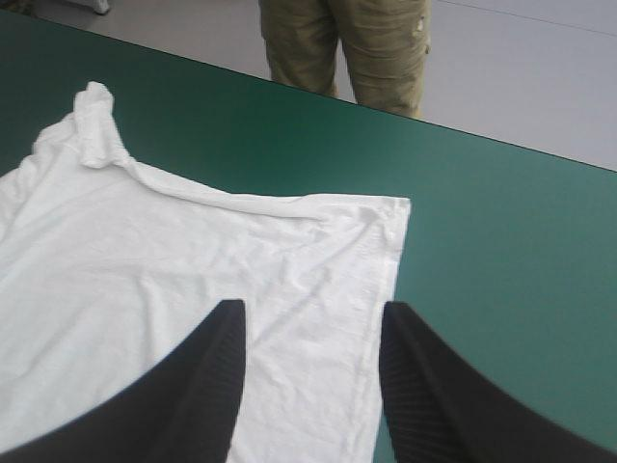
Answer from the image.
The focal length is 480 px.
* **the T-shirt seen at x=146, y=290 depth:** 0.549 m
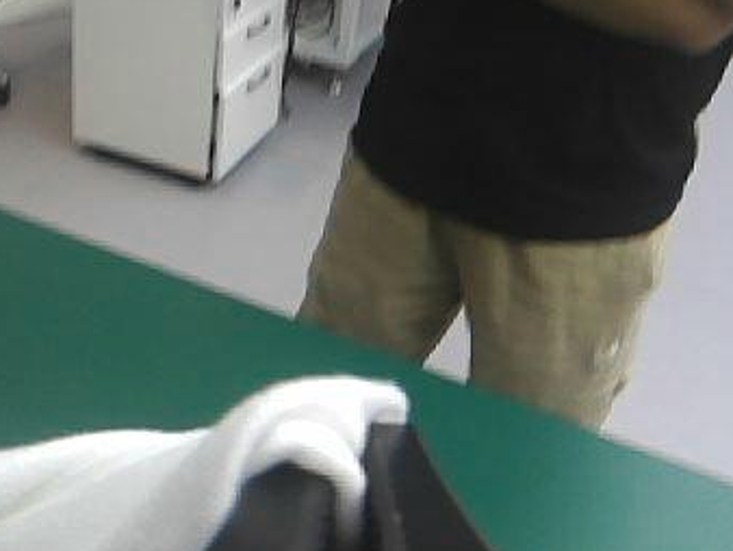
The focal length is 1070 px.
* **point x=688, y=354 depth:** 2.246 m
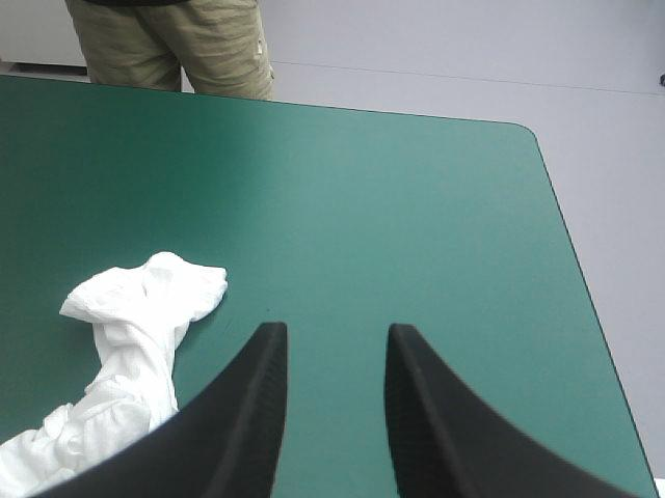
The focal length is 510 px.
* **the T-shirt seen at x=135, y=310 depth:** 0.459 m
